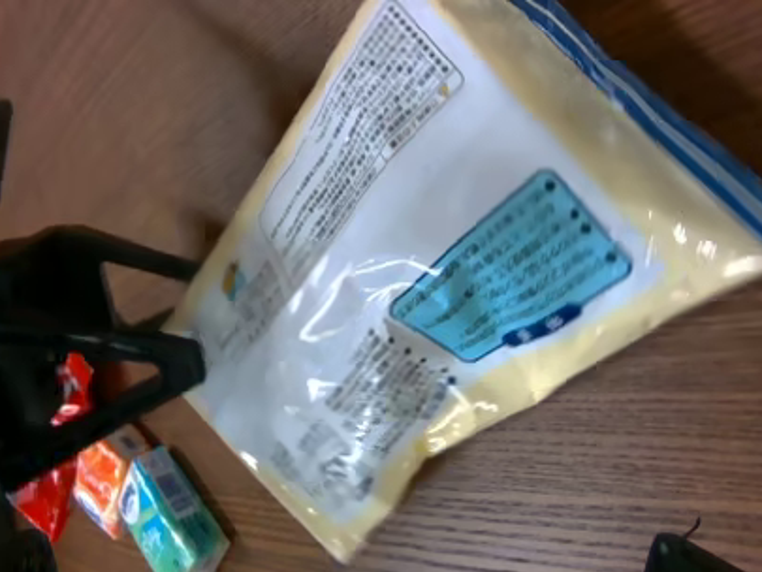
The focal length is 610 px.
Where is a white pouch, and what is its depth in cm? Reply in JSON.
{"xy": [495, 213], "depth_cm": 15.7}
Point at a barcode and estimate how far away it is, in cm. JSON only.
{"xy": [177, 497], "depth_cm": 34.4}
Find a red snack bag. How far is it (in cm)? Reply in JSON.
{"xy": [44, 497], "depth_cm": 43.4}
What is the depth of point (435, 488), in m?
0.228
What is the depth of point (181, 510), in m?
0.340
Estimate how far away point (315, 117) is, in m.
0.188
